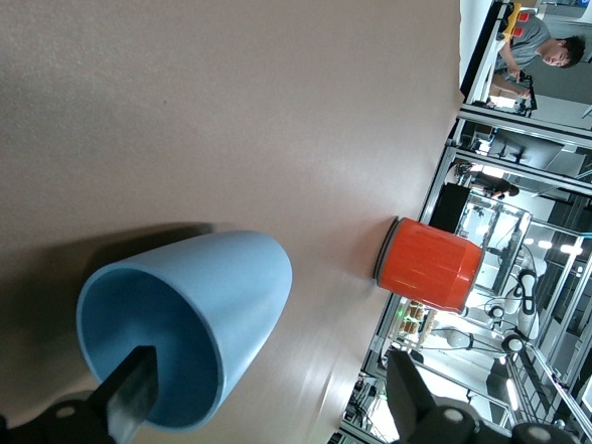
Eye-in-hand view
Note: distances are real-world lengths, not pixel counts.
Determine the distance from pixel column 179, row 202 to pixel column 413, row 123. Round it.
0.61 metres
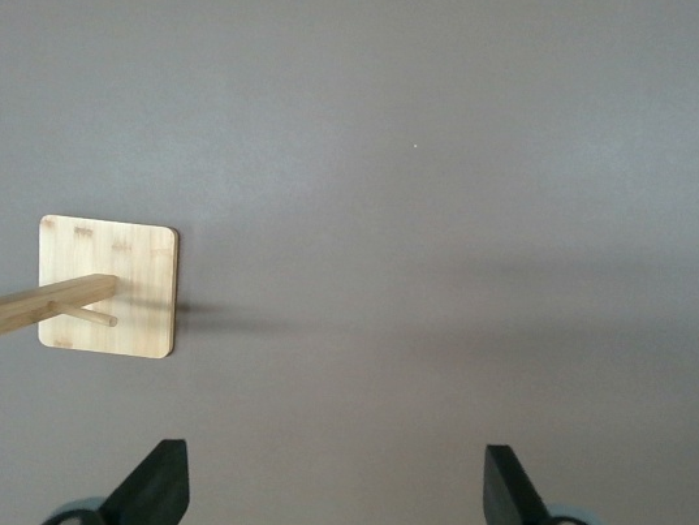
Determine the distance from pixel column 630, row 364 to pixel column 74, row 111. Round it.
0.73 metres
